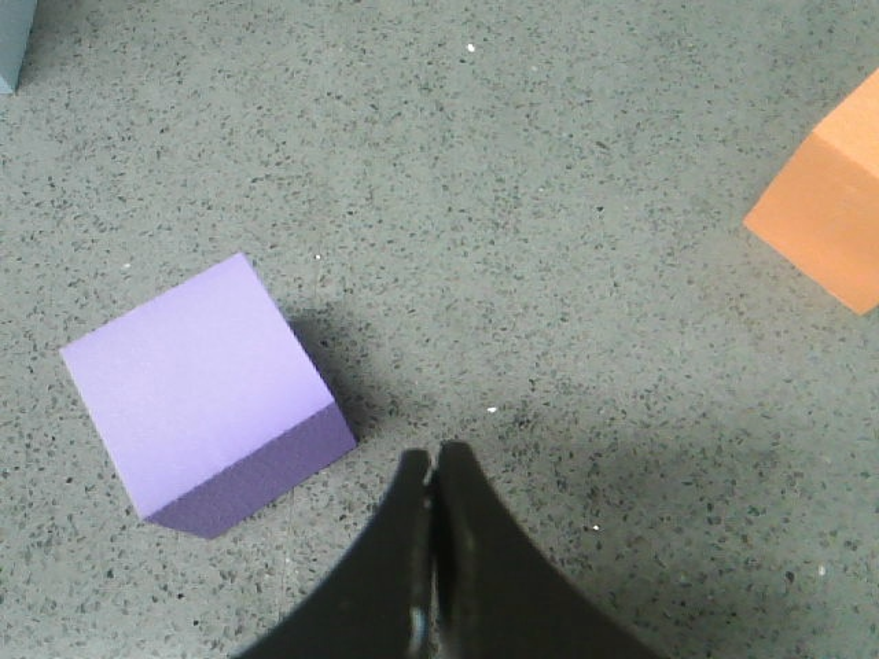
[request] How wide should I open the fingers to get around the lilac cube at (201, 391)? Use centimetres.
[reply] It's about 6.1 cm across.
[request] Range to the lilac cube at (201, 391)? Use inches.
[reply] Roughly 7.8 in from the viewpoint.
